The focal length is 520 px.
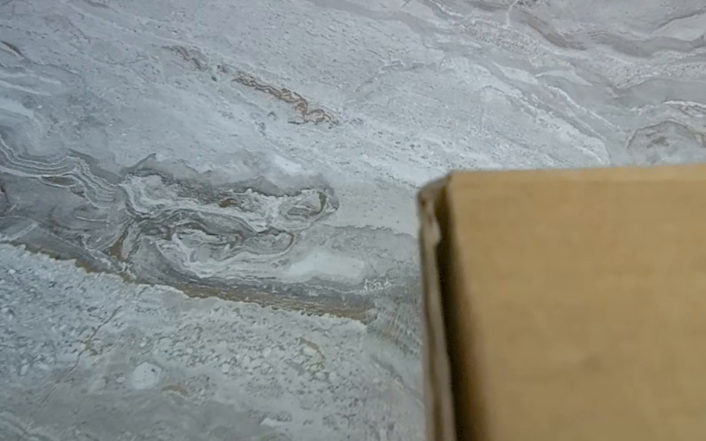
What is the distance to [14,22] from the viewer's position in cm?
36.6

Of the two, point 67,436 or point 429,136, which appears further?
point 429,136

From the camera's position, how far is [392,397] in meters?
0.212

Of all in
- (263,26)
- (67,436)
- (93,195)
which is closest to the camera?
(67,436)

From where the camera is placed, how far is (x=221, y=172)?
0.286 m

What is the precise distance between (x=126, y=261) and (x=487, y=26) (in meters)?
0.268

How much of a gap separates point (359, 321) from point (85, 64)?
22.9 centimetres

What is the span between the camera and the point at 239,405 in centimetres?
21.4

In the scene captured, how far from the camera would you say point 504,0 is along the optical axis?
385 mm

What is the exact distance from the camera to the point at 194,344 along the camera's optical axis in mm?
230

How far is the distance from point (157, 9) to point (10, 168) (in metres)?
0.141

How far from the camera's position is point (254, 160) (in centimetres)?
29.1

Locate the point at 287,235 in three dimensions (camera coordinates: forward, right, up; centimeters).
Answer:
(26.0, -2.9, -0.7)

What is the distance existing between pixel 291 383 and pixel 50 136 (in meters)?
0.187

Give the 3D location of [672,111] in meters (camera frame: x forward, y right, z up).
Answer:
(0.308, 0.208, 0.066)

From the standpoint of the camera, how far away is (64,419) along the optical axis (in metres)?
0.215

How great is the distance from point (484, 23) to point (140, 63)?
0.225m

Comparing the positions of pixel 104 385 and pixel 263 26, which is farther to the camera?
pixel 263 26

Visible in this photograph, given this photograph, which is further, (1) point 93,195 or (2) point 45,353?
(1) point 93,195

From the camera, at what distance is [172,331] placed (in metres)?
0.234

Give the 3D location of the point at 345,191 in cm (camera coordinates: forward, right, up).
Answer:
(27.6, -0.2, 1.4)

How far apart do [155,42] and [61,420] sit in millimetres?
221

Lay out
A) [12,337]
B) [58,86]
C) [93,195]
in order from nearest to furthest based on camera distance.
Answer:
[12,337] < [93,195] < [58,86]
